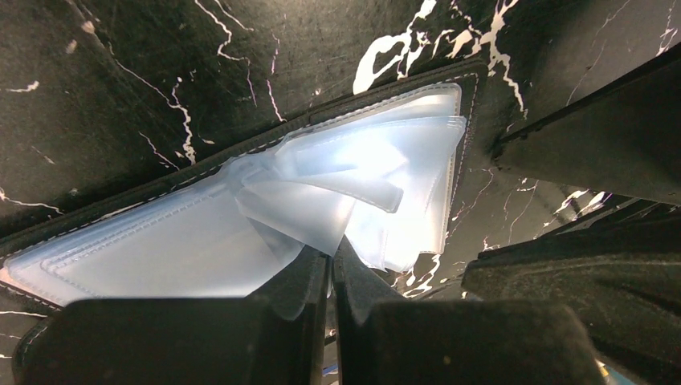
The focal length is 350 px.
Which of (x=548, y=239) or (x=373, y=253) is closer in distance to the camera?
(x=548, y=239)

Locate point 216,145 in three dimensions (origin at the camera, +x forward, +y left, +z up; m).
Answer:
(0.097, 0.033, 0.014)

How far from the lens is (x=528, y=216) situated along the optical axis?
23.6 cm

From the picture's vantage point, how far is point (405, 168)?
0.409 feet

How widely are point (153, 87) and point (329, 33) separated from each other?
0.044m

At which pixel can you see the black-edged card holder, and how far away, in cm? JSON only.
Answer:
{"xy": [144, 241], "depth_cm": 10.6}

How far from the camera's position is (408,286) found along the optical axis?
24.5 cm

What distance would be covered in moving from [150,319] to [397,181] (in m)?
0.106

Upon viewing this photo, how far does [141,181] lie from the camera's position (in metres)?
0.096

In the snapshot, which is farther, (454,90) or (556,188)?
(556,188)

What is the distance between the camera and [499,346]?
31 mm

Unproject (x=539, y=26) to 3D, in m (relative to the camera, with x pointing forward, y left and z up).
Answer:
(0.112, -0.067, 0.055)

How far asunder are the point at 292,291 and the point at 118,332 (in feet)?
0.170

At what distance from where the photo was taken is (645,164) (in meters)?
0.125

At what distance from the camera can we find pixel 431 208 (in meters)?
0.147

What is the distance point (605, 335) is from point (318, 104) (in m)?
0.101

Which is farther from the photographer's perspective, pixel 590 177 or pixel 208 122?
pixel 590 177

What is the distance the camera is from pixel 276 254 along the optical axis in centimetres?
13.3
